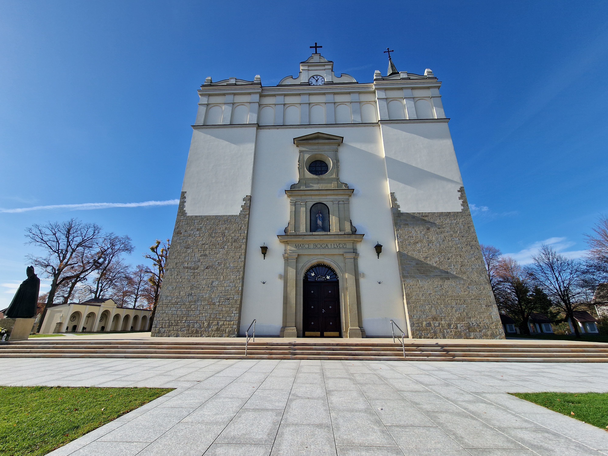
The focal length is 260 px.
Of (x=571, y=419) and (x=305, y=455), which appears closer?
(x=305, y=455)

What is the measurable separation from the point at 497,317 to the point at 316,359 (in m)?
7.91

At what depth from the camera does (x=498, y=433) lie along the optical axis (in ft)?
9.11

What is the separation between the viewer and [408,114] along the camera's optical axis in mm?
14438

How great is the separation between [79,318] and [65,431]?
1062 inches

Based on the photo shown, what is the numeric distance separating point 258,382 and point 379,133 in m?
13.2

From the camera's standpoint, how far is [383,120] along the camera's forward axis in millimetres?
14211

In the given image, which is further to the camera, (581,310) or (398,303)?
(581,310)

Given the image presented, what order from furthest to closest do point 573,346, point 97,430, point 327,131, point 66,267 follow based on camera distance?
point 66,267
point 327,131
point 573,346
point 97,430

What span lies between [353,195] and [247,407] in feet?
35.3

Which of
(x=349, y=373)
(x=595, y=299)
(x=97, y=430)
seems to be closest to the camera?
(x=97, y=430)

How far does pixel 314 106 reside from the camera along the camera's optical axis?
50.4 feet

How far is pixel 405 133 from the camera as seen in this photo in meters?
14.0

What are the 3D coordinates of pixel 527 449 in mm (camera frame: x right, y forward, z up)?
(2067, 2445, -2048)

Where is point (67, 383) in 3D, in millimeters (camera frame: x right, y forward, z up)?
(-4243, 4746, -2790)

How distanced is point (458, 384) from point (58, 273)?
30406mm

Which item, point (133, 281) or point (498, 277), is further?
point (133, 281)

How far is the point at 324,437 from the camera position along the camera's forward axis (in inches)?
104

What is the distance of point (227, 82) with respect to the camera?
51.5 feet

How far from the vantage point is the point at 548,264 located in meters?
23.0

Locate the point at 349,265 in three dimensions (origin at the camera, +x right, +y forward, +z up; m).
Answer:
(1.98, 11.60, -1.65)

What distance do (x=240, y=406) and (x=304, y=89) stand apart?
52.4 feet

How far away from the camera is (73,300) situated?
2936 centimetres
